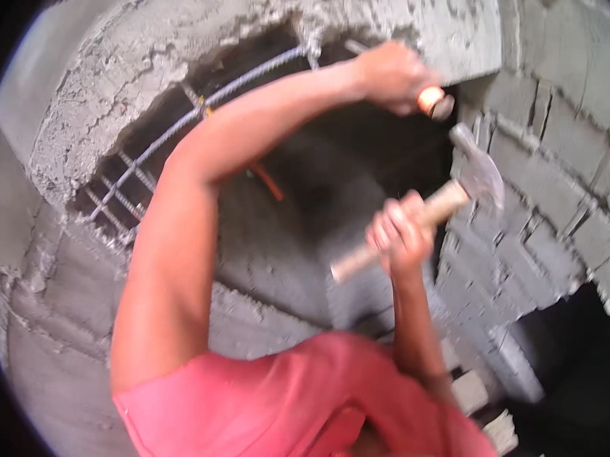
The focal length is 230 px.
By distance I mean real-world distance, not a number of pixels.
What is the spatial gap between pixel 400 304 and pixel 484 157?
246 millimetres

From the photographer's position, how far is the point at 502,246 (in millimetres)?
790

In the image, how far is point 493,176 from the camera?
0.621 ft

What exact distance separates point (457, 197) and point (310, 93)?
213 millimetres

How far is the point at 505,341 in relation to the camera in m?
1.070

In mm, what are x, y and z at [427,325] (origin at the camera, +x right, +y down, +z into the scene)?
(192, 159, 314)

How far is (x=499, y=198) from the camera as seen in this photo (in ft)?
0.622

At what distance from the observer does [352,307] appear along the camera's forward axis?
2017mm

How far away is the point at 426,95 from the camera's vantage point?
21.8 centimetres

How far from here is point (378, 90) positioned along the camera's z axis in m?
0.237

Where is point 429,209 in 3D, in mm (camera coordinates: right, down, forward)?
(156, -24, 264)

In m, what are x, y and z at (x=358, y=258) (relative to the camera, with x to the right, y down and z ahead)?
(0.084, 0.048, 0.364)

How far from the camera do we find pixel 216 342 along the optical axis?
23.78 inches

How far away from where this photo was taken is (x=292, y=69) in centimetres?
29.7

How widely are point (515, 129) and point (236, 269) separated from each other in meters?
1.195
